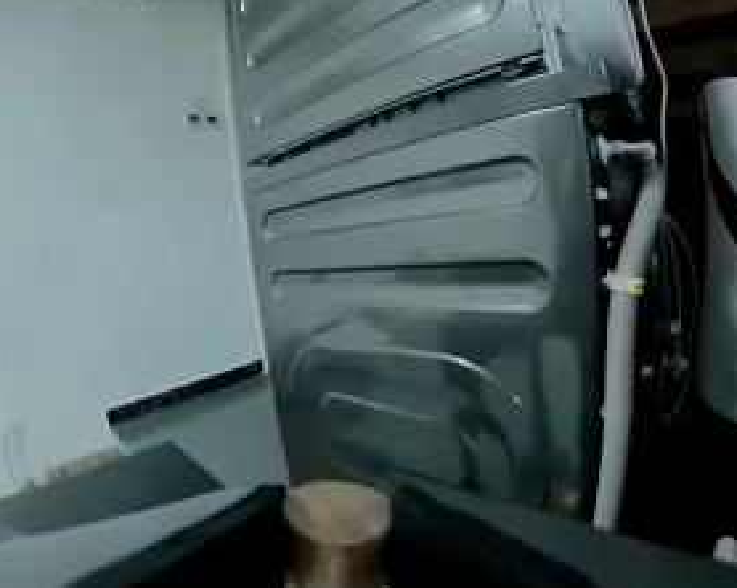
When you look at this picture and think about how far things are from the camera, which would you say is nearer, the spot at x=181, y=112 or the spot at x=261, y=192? the spot at x=261, y=192
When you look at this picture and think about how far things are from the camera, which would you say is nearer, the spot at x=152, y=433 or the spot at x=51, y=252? the spot at x=51, y=252
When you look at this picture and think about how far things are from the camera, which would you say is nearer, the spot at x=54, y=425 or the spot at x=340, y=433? the spot at x=340, y=433
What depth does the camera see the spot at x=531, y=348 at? 0.36 meters
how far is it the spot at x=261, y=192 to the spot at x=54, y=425 1.69 meters
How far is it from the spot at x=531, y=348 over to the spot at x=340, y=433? 0.32 meters
